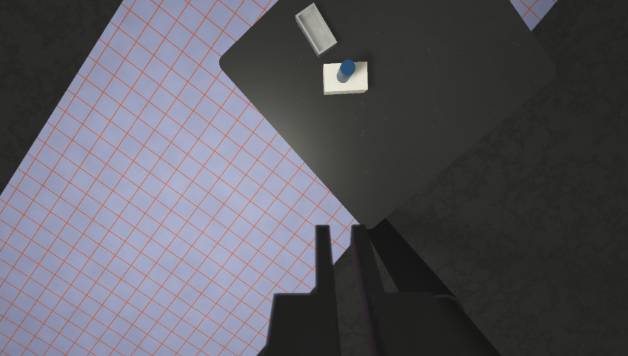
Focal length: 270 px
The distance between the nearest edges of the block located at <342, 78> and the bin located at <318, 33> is 2 centimetres.
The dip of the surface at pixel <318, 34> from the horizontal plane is 0°.
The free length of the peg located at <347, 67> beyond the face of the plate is 6 centimetres.
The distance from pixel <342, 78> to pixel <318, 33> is 11 centimetres.
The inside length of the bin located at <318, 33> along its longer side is 6 centimetres.
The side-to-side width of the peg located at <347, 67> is 2 centimetres.
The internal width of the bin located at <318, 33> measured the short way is 3 centimetres.
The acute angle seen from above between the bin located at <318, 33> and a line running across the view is 57°.
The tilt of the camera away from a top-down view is 9°.
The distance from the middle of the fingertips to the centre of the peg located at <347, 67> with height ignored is 13 centimetres.
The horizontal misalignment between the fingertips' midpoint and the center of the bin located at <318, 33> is 20 centimetres.
